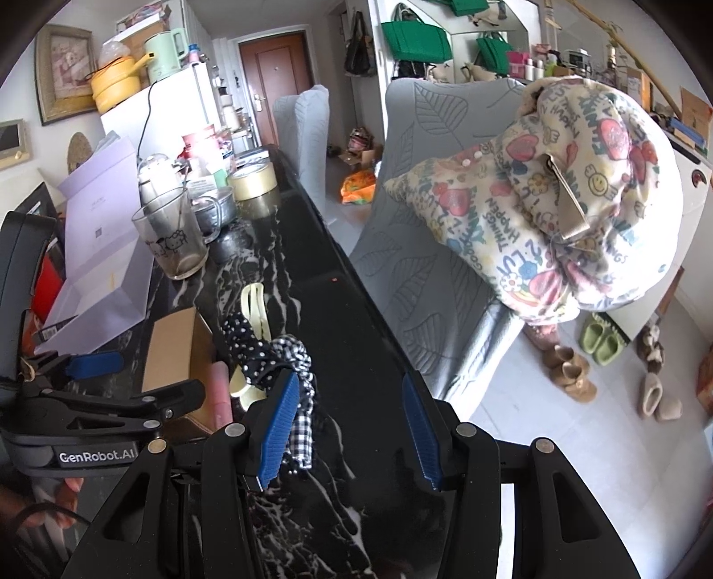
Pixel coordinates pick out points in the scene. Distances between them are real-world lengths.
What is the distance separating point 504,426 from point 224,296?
0.942 metres

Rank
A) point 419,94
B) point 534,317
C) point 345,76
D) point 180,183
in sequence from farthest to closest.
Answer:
point 345,76 → point 180,183 → point 419,94 → point 534,317

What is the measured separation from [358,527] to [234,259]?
0.334 m

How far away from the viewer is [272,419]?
0.084 metres

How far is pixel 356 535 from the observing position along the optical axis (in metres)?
0.121

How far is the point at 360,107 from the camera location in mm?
2105

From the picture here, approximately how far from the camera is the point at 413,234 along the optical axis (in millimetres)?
424

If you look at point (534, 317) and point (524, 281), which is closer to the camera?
point (524, 281)

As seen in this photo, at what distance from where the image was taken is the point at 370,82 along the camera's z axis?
1617mm

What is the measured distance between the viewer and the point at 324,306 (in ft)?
0.853

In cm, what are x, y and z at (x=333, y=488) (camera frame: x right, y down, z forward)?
(-1.1, 11.6, 14.5)

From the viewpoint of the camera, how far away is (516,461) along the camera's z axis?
0.204ft

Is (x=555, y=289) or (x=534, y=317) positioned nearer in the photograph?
(x=555, y=289)

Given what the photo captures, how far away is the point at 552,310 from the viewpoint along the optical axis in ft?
0.698

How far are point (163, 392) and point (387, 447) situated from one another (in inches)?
5.45

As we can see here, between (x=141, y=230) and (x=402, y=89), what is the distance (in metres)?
0.480

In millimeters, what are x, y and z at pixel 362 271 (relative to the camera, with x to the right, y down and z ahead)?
(26, -68, 555)
